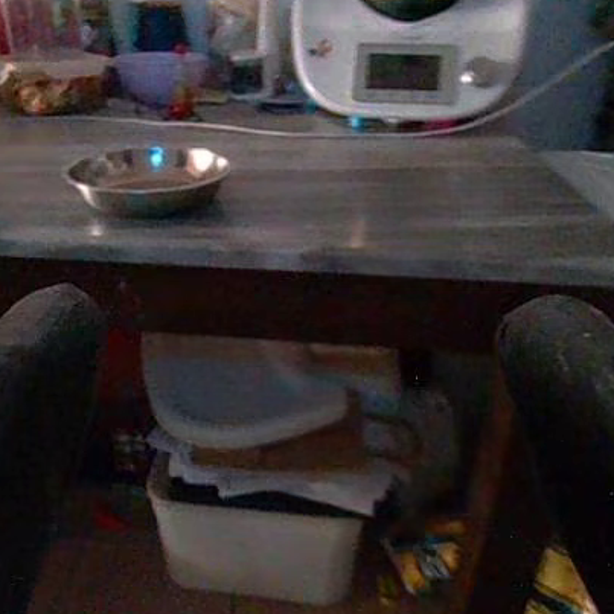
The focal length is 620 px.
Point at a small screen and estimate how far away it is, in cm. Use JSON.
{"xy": [404, 72], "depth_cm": 73.4}
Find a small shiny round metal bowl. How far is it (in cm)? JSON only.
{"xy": [147, 177], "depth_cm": 54.3}
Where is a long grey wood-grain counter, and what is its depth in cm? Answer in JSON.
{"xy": [377, 211], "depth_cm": 48.8}
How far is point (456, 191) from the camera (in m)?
0.53
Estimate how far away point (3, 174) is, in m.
0.60
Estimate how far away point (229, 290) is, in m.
0.43
